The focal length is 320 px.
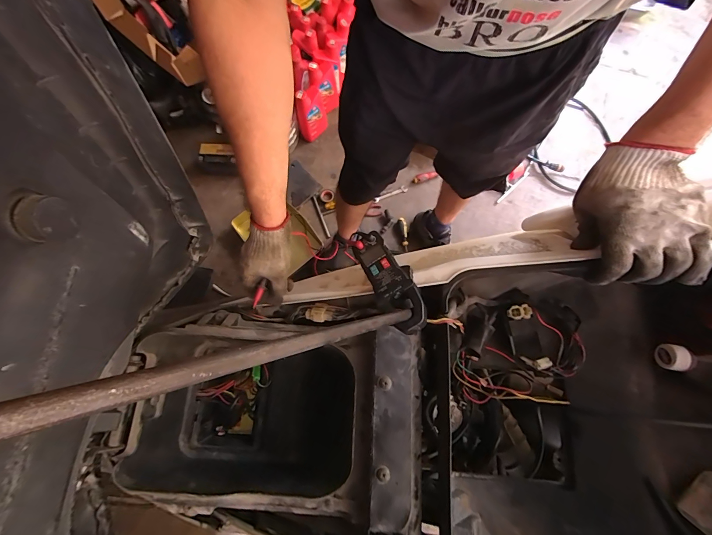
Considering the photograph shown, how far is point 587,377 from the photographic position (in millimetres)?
468

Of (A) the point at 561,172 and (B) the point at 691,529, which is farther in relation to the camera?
(A) the point at 561,172

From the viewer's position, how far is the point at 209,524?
44.0cm

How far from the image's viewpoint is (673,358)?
1.345 feet

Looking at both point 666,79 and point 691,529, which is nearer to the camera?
point 691,529

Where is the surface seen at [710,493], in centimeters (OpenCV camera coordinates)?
(43.8, 27.8, 39.2)

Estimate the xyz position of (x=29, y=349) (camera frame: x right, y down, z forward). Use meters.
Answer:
(-0.159, 0.040, 0.155)

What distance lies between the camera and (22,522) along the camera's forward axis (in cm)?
15.6

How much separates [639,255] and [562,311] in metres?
0.19

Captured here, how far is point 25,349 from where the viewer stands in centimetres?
15.3

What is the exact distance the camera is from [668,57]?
177.7 centimetres

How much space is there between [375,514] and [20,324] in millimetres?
396

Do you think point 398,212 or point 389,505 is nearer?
point 389,505

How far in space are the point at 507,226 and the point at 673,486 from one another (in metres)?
1.01

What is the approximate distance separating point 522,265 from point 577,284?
0.19m

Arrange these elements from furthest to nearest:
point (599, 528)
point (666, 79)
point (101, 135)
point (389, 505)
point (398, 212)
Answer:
point (666, 79) → point (398, 212) → point (599, 528) → point (389, 505) → point (101, 135)

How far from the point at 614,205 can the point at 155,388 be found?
1.356 ft

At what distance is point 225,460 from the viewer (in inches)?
21.18

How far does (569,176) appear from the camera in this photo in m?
1.36

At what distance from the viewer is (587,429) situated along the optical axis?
0.45 m

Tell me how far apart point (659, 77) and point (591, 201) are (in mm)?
2218

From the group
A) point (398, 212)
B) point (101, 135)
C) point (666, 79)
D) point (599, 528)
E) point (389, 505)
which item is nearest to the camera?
point (101, 135)

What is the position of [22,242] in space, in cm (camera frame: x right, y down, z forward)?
(-15.6, -1.2, 14.9)
